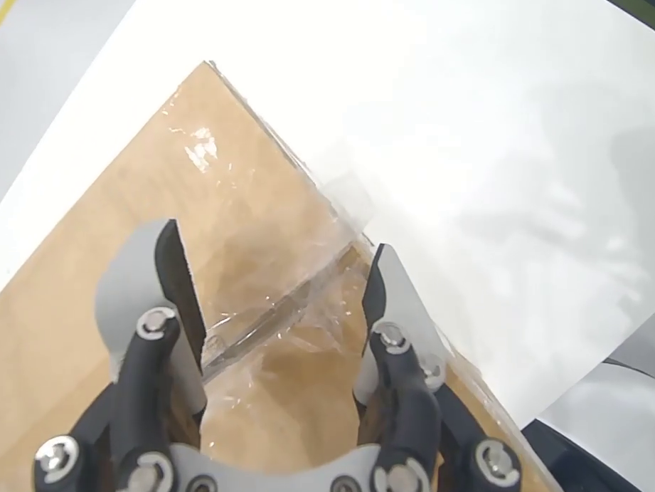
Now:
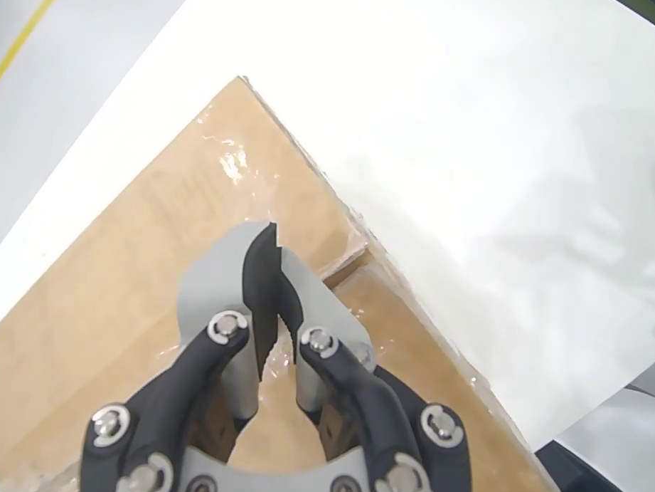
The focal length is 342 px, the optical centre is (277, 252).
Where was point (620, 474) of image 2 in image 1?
[603, 447]
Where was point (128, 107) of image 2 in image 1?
[84, 111]
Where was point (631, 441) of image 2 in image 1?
[612, 413]
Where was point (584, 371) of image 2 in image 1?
[555, 350]
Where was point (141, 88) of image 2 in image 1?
[96, 90]
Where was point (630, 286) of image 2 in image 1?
[596, 262]
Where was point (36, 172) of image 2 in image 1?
[5, 184]
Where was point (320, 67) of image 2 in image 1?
[276, 59]
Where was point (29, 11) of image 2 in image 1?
out of view
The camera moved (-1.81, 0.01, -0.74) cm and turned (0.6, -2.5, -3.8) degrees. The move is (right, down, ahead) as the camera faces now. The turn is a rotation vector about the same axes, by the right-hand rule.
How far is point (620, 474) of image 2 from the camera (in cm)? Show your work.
Same point in image 1: (603, 447)
Lens distortion: too large to triangulate
Depth ≈ 40.9 cm
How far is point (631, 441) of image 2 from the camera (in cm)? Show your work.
Same point in image 1: (612, 413)
Lens distortion: too large to triangulate
Depth ≈ 42.2 cm
